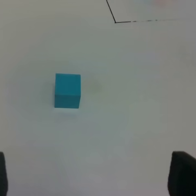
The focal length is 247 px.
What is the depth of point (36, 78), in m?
0.422
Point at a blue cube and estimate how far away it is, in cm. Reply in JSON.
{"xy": [67, 91], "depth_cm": 36.3}
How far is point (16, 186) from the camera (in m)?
0.102
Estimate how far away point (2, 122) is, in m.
0.367
